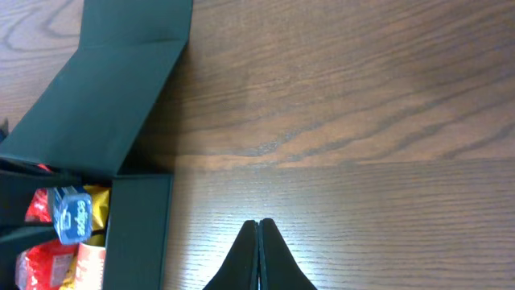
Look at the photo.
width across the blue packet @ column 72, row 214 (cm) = 3
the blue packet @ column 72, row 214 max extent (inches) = 2
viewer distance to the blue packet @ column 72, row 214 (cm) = 21
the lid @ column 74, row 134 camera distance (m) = 0.26
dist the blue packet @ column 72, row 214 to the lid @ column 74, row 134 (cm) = 9
